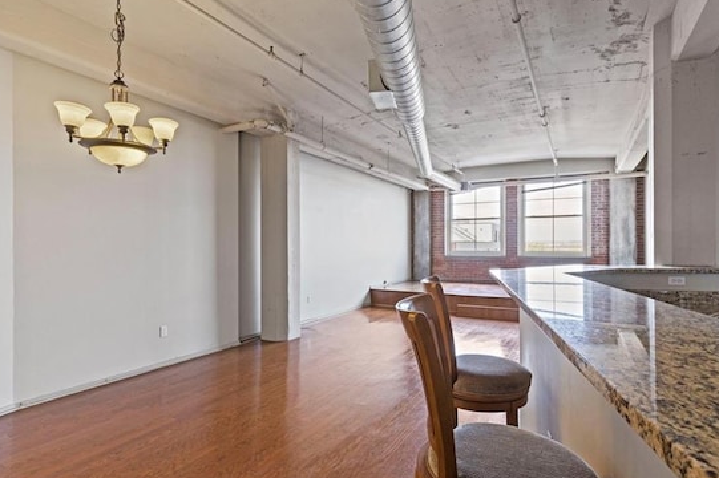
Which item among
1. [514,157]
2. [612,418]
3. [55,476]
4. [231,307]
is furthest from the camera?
[514,157]

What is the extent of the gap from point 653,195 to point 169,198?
15.2 ft

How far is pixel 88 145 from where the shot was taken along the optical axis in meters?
2.65

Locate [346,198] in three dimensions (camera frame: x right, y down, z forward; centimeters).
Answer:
(-25, -77, 756)

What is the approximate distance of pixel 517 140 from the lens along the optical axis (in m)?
6.88

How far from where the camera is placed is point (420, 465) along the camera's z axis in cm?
112

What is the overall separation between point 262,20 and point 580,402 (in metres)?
3.40

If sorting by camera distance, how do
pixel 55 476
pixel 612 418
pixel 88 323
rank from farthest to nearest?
pixel 88 323
pixel 55 476
pixel 612 418

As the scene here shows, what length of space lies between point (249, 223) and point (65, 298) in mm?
2416

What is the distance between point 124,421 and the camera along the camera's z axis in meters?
2.99

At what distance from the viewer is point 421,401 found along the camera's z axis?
10.7 feet

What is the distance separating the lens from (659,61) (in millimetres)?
3177

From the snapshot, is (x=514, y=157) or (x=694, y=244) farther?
(x=514, y=157)

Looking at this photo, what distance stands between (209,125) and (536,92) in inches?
154

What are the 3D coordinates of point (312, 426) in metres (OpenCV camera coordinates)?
(-0.33, 1.36, 2.86)

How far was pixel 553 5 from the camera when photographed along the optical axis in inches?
120

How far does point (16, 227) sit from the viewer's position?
3.22 meters

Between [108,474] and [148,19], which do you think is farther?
[148,19]

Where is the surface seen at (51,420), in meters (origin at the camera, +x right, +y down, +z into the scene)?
(-2.31, 1.36, 3.02)

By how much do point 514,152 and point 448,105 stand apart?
3172mm

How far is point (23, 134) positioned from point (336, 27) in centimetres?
267

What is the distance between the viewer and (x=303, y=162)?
6445 mm

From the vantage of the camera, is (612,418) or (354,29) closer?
(612,418)
